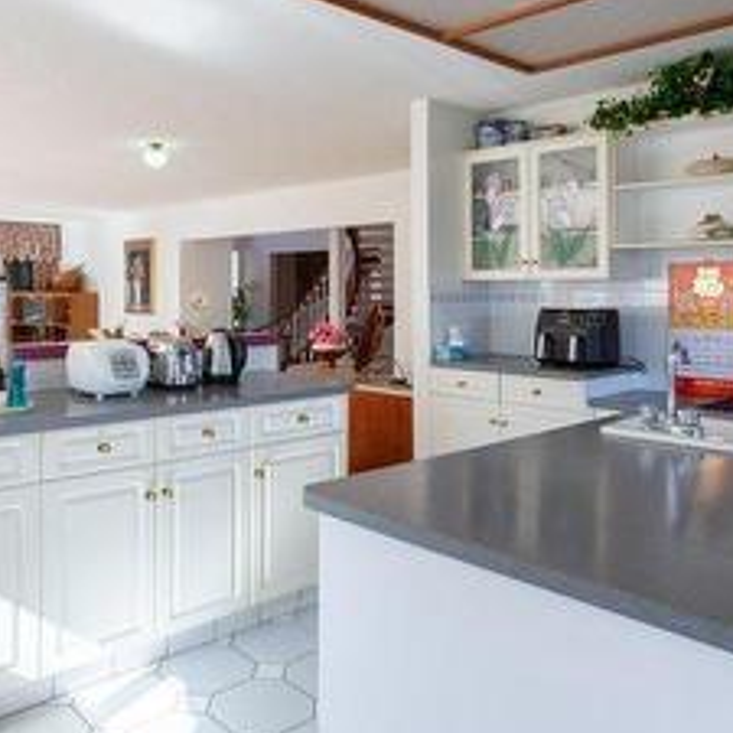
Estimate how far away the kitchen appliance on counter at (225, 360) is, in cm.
285.4
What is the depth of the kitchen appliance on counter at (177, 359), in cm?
269.2
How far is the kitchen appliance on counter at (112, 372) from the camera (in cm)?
247.7
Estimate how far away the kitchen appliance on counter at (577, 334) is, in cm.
339.1
